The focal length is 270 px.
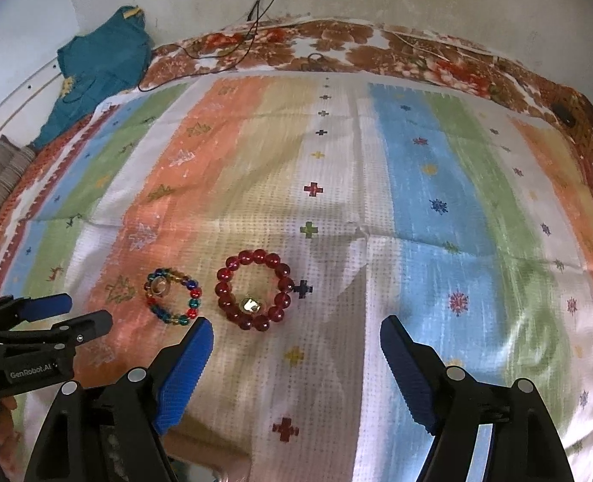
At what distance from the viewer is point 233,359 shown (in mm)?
191

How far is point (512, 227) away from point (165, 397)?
0.360 metres

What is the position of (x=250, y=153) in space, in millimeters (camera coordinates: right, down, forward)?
(-60, -114, 327)

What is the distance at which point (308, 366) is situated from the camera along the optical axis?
0.182 metres

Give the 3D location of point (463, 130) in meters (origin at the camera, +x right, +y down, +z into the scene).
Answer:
(0.284, -0.194, 0.360)

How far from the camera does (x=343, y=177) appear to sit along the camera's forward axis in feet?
0.944

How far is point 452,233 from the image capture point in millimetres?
242

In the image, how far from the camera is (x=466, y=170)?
299 mm

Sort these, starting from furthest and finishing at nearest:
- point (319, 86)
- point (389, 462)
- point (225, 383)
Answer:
point (319, 86)
point (225, 383)
point (389, 462)

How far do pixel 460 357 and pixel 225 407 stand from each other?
0.195 m

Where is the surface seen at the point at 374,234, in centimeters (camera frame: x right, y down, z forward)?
(7.3, -0.6, 24.0)

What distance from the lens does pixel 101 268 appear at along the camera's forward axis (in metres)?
0.243

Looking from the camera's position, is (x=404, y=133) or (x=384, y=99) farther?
(x=384, y=99)

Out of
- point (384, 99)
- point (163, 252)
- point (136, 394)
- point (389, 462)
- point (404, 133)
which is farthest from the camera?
point (384, 99)

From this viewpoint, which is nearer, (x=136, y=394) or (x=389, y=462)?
(x=136, y=394)

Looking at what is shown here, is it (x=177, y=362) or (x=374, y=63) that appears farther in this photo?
(x=374, y=63)

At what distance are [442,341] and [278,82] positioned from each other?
1.668ft

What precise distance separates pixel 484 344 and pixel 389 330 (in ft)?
0.513

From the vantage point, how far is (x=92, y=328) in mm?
132

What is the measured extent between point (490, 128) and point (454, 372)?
20.31 inches

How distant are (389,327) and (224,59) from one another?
728 mm

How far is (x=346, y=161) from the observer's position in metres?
0.305

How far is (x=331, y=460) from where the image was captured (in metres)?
0.134
